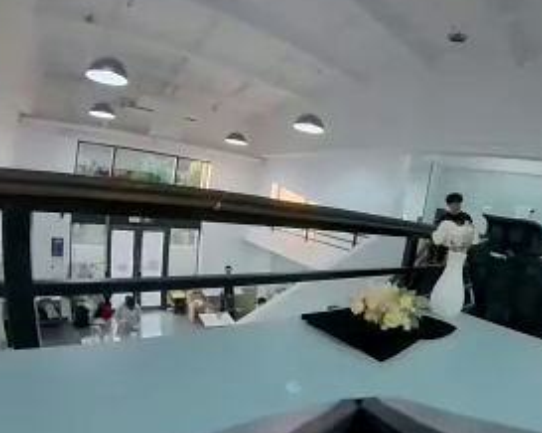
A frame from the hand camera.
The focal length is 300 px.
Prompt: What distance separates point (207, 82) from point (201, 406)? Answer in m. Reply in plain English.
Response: Approximately 7.112 meters.

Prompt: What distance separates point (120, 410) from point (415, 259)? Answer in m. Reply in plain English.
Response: Approximately 1.353 meters.

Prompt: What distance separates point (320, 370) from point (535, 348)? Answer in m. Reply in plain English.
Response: Approximately 0.624 meters.

